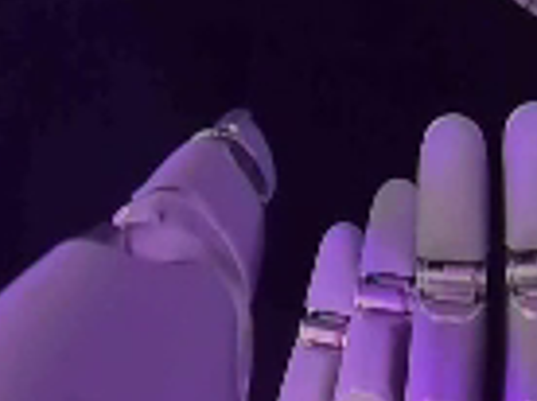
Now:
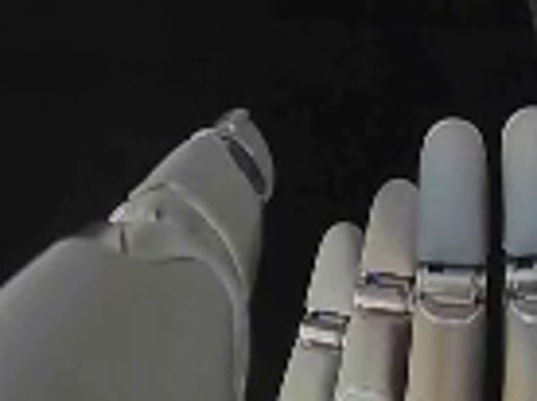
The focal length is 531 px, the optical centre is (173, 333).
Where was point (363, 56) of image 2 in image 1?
out of view
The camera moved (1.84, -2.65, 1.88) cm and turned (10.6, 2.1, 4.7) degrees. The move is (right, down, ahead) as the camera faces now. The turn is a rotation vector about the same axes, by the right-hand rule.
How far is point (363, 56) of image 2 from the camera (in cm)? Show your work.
Match in image 1: out of view, so can't triangulate
Depth by eye ≈ 65.8 cm
